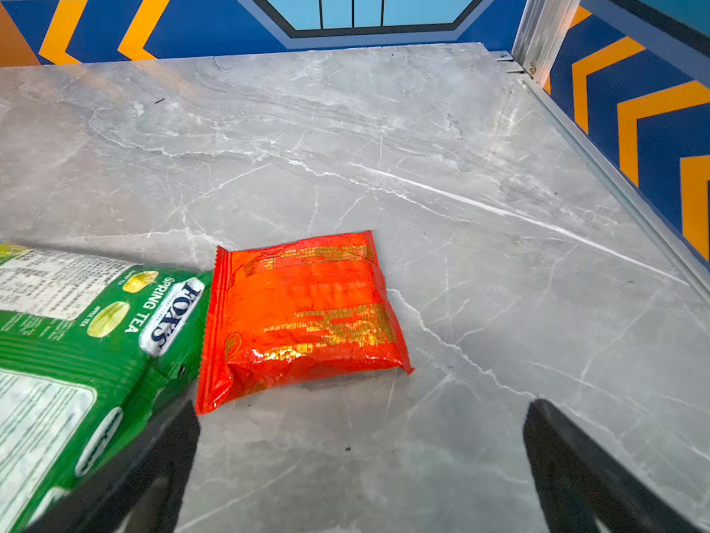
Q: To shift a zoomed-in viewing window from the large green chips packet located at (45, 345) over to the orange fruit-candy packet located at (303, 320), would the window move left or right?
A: Right
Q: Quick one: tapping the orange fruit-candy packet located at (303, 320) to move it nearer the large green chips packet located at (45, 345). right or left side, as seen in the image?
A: Right
